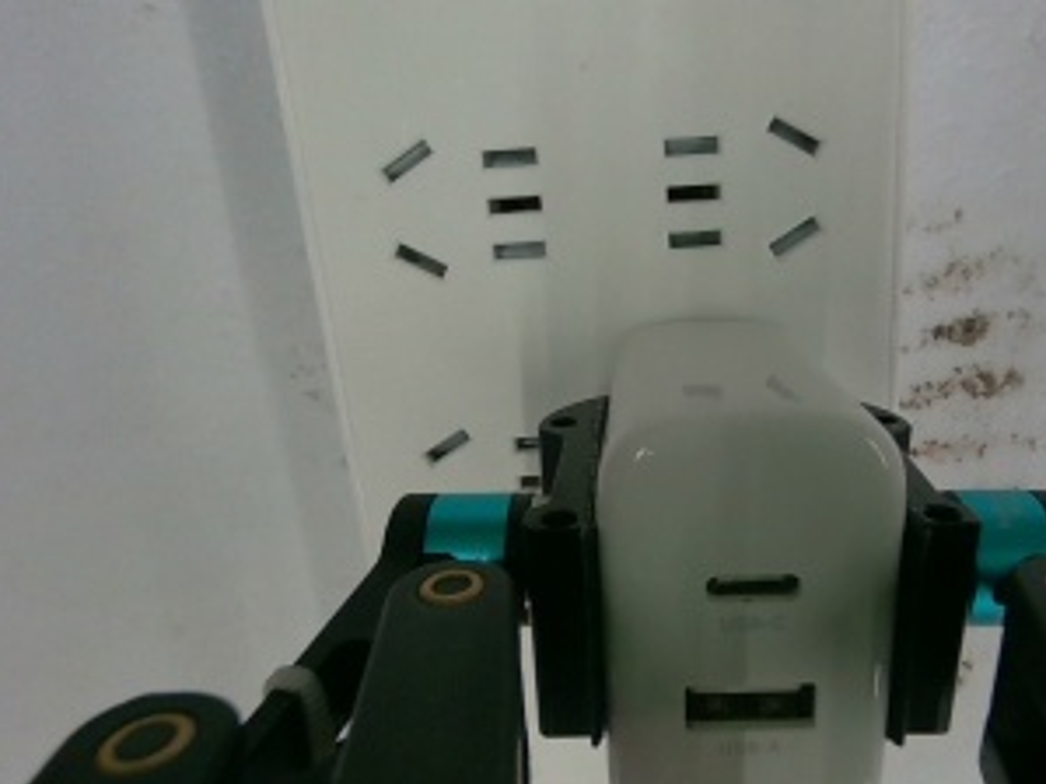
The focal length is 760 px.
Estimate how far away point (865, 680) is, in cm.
7.9
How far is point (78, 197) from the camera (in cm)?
13.3
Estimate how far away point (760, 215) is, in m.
0.108
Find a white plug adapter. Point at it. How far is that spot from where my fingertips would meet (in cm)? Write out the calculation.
Where the fingertips would meet: at (699, 463), depth ≈ 11.2 cm
White plug adapter: at (750, 463), depth ≈ 7.1 cm
Forward = object depth - fingertip depth = 7.1 - 11.2 = -4.1 cm
Right of the fingertips ≈ 0.2 cm
Down from the fingertips ≈ -0.2 cm
Distance = √(forward² + right² + down²) = √((-4.1)² + 0.2² + (-0.2)²) = 4.1 cm
